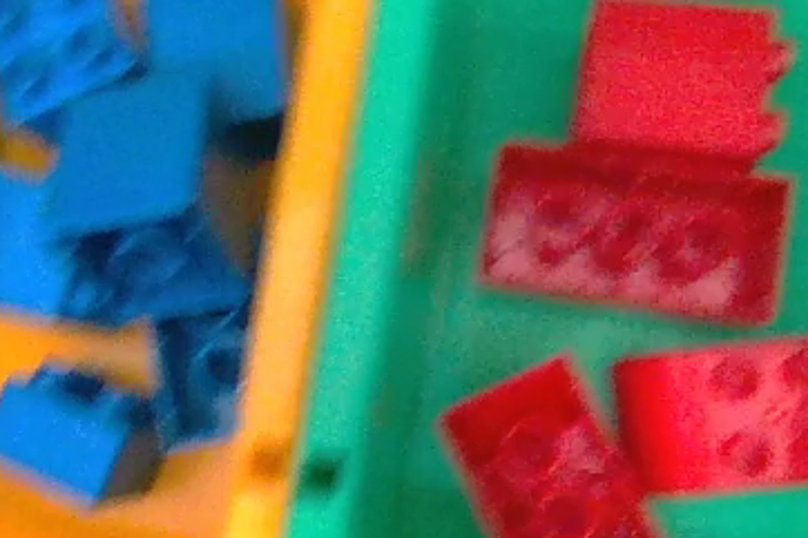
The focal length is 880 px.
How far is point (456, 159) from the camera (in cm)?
21.3
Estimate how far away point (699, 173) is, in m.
0.190
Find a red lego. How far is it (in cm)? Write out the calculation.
Position in the image: (556, 494)
Opposite edges: (479, 521), (619, 451)
Span in pixels = √((619 − 479)² + (521 − 451)²) = 157 px
True span ≈ 3.4 cm
Distance from the camera = focal length × true span ÷ span in pixels = 880 × 3.4 ÷ 157 = 19.1 cm
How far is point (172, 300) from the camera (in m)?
0.187
